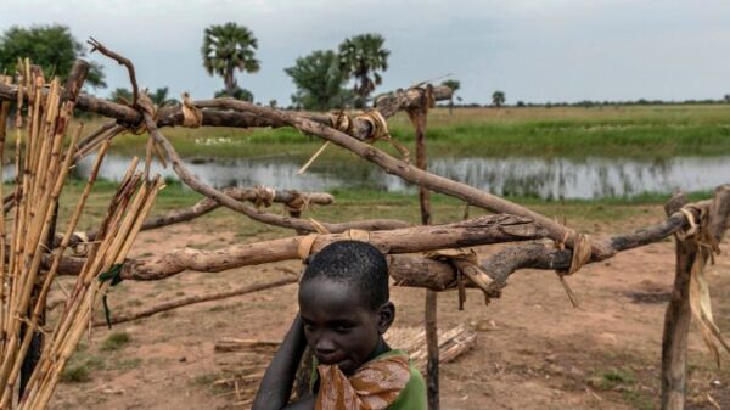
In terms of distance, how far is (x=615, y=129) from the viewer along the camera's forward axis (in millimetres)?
27312

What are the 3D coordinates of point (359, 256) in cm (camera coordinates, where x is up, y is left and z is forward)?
(-10, 1, 127)

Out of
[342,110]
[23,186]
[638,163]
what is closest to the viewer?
[23,186]

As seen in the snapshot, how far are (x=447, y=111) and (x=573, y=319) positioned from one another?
4862 cm

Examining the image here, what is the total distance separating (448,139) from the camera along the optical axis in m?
24.6

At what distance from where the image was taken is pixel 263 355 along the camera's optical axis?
462cm

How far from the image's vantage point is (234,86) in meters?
36.1

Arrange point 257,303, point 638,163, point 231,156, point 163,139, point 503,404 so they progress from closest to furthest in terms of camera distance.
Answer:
point 163,139, point 503,404, point 257,303, point 638,163, point 231,156

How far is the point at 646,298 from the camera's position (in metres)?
6.16

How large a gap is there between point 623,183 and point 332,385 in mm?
15129

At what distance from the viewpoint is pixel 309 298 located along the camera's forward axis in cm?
124

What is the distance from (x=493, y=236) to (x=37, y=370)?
129 cm

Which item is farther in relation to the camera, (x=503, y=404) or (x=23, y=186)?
(x=503, y=404)

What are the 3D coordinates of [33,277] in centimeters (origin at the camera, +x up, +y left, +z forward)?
(-19, 88, 179)

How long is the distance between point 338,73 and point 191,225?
103 ft

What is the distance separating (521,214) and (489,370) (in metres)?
2.54

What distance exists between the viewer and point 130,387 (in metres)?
4.30

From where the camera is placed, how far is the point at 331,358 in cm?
129

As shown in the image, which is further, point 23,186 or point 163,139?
point 163,139

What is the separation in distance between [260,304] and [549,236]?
427 centimetres

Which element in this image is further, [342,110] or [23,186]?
[342,110]

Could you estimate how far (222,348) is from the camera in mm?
4387

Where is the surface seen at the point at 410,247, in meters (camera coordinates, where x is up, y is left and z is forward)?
(-0.12, -0.13, 1.95)
